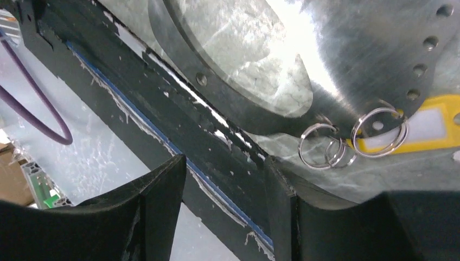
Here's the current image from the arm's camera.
Prompt: The yellow tag at (433, 134) sideways from the fingers: how far?
Response: right 9.0 centimeters

